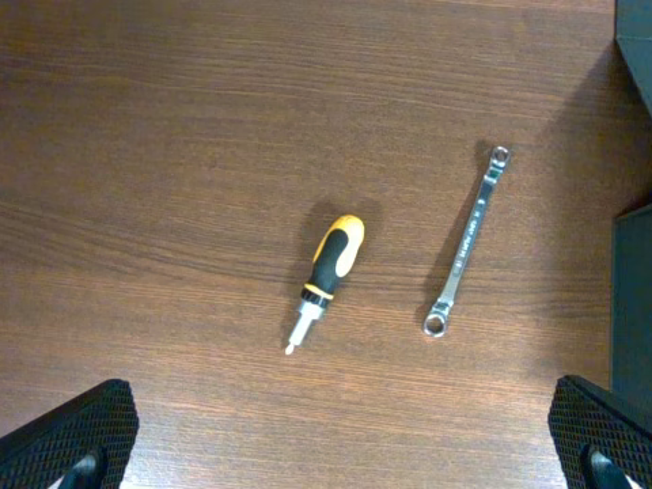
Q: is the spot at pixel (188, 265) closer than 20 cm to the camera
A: nope
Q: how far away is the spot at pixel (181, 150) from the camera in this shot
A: 39.1 cm
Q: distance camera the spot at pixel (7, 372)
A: 37.2 cm
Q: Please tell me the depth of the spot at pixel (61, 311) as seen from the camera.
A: 37.7 cm
